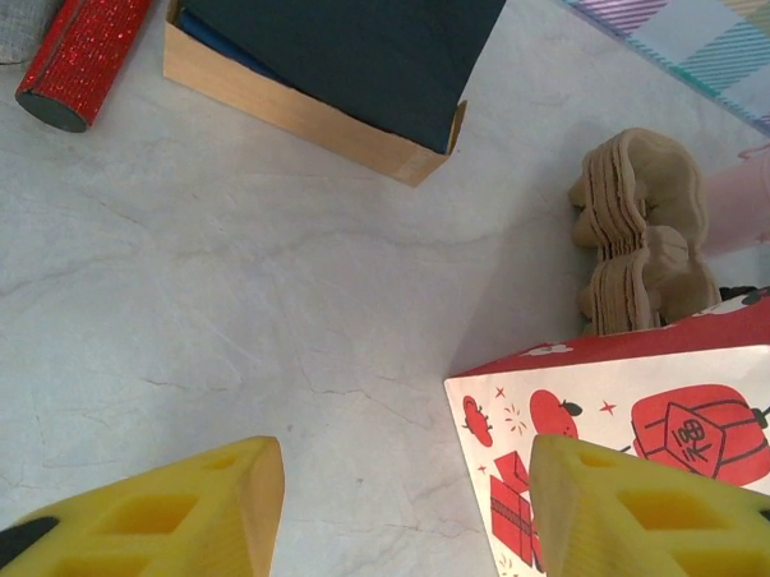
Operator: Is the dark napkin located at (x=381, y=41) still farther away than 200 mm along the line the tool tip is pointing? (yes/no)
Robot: yes
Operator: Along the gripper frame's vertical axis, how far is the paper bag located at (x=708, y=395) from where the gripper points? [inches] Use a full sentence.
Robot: In the end effector's frame, the vertical correction needed to align with the paper bag located at (x=708, y=395) is 2.5 in down.
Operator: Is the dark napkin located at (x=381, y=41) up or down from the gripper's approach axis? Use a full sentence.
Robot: To aim directly at the dark napkin located at (x=381, y=41), the end effector must shift, in its own frame, up.
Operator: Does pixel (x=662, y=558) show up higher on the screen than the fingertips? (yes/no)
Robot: No.
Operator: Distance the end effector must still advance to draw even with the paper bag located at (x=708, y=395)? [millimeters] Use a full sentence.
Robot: Moving straight along its axis, the tool tip reaches the level of the paper bag located at (x=708, y=395) after 94 mm.
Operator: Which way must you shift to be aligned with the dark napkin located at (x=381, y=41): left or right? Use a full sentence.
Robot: For alignment with the dark napkin located at (x=381, y=41), the direction of travel is left.
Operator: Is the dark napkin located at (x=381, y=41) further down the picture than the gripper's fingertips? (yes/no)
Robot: No.
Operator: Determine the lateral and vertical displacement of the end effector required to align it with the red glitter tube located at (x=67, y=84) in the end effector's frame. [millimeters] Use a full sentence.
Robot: The in-plane displacement from the gripper axis to the red glitter tube located at (x=67, y=84) amounts to 193 mm to the left and 44 mm up.
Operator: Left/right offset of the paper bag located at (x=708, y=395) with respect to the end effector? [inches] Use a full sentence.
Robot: In the left-right direction, the paper bag located at (x=708, y=395) is displaced from the claw by 5.0 in to the right.
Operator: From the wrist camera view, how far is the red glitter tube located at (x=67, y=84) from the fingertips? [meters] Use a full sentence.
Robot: The Euclidean distance from the gripper fingertips to the red glitter tube located at (x=67, y=84) is 0.309 m.
